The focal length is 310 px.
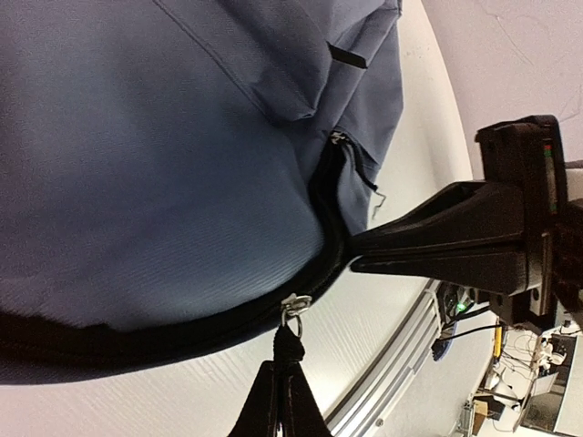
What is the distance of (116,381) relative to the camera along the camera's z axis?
6.08 inches

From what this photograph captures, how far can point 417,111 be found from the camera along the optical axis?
0.358 metres

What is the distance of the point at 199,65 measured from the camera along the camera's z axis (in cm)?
17.1

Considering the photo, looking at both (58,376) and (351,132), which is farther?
(351,132)

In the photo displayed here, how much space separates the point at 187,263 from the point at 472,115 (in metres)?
0.526

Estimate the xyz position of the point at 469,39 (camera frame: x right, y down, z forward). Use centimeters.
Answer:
(30.3, -28.2, 38.9)

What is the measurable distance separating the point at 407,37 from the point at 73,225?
0.421 meters

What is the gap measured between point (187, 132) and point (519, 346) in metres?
3.267

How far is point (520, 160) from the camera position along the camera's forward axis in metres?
0.102

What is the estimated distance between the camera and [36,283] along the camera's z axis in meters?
0.121

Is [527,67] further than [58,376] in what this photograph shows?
Yes

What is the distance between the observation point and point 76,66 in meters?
0.127

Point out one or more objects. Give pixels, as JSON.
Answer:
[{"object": "silver slider", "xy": [296, 306]}]

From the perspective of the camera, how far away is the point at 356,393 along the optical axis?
293 mm

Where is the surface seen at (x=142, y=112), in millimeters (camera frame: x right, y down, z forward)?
(-77, -55, 152)

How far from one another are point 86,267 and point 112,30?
131mm

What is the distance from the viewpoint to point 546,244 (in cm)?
10.2

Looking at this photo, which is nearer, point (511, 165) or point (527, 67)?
point (511, 165)
